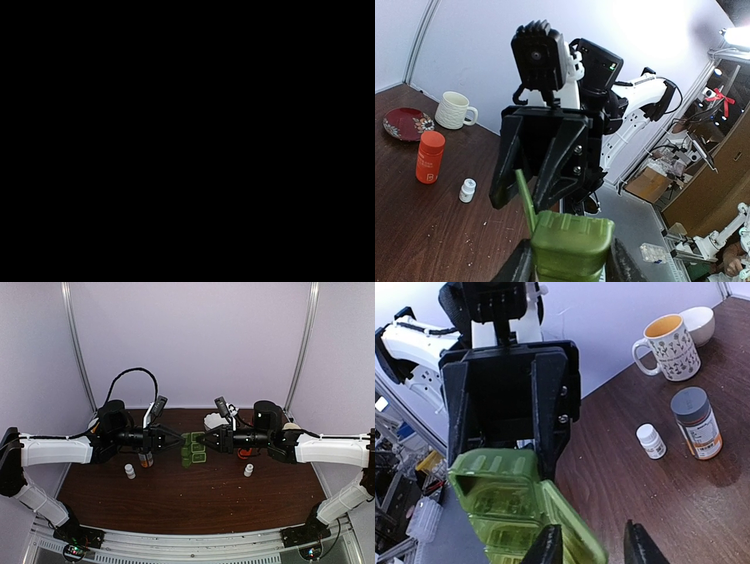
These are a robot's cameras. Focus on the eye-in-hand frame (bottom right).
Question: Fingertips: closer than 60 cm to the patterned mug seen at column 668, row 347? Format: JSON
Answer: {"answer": true}

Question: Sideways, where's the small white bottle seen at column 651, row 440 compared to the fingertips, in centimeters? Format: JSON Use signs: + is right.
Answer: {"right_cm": 9.6}

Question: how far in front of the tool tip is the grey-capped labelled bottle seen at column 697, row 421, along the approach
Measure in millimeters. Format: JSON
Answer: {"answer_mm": 218}

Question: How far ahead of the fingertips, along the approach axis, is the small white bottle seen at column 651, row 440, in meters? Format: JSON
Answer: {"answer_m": 0.279}

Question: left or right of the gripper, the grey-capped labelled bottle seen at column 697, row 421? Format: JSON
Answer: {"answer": "right"}

